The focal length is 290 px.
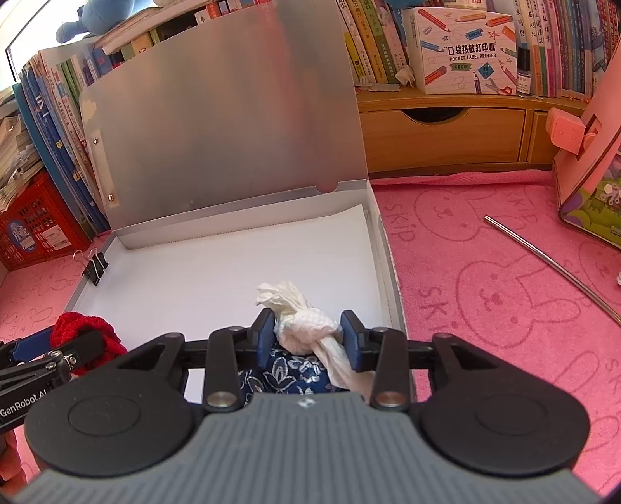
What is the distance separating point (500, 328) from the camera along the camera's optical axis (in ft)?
0.52

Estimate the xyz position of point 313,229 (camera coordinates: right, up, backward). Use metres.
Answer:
(0.006, 0.015, -0.258)

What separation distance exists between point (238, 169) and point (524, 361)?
287 mm

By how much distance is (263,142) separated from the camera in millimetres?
255

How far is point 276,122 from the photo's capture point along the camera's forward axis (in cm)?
24.5

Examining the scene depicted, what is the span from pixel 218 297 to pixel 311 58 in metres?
0.22

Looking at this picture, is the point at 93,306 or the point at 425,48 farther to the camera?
the point at 93,306

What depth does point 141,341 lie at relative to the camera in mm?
205

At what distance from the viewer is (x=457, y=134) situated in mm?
259

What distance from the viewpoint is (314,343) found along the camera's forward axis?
12.6 cm

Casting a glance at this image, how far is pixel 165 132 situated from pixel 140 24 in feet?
0.45

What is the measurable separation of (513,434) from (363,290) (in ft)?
0.54

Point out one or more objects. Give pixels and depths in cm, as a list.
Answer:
- knotted white tissue wad (307, 328): 12.4 cm
- dark blue floral cloth pouch (289, 378): 13.2 cm
- pink rabbit-print counter (485, 295): 17.9 cm
- shallow silver box (382, 247): 19.9 cm

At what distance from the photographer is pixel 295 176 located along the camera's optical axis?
26.5 cm

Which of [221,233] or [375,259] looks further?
[221,233]

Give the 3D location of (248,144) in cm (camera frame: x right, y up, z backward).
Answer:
(-5.5, 9.7, -25.7)

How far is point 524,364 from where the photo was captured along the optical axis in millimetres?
134

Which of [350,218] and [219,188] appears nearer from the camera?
[350,218]
